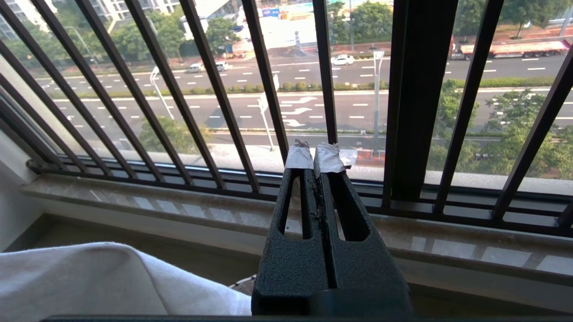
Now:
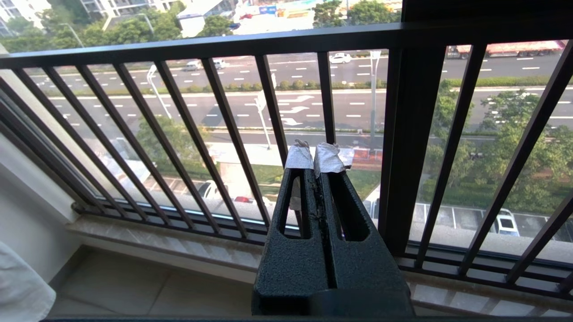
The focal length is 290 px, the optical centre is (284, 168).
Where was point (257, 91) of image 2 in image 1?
[260, 93]
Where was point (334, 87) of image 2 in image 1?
[336, 89]
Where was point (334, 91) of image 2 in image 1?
[336, 92]
